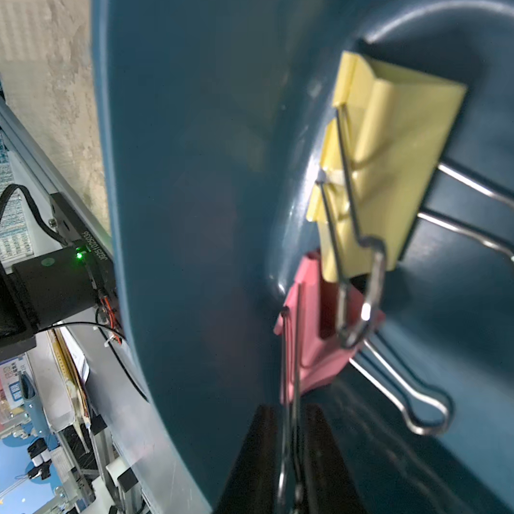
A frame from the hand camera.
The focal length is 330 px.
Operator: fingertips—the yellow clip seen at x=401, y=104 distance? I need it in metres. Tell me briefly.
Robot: 0.085 m.
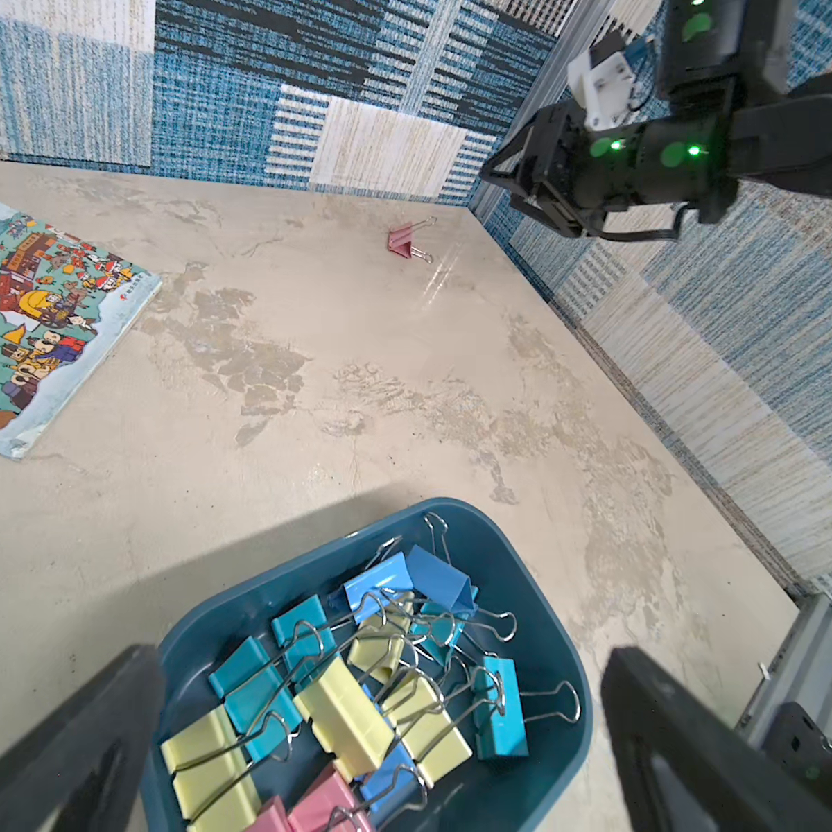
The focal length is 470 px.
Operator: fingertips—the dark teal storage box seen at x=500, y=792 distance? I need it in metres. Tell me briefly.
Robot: 0.244 m.
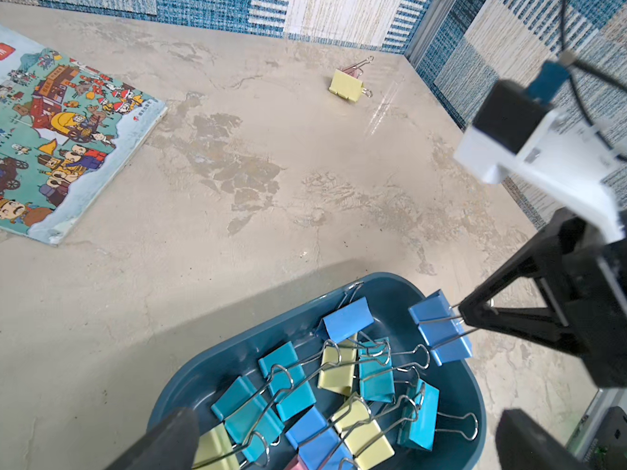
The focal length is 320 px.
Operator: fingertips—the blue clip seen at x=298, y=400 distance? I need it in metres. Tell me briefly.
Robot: 0.179 m.
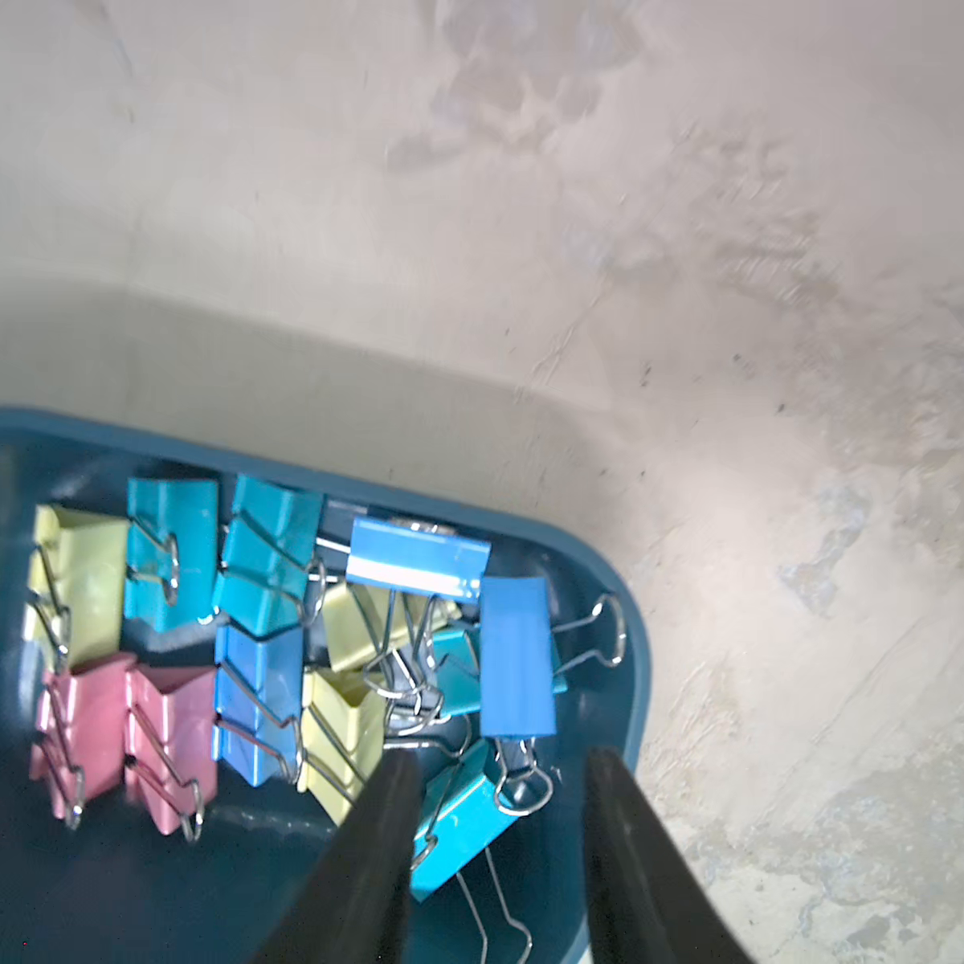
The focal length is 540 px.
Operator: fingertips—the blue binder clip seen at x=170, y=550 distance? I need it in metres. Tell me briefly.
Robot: 0.167 m.
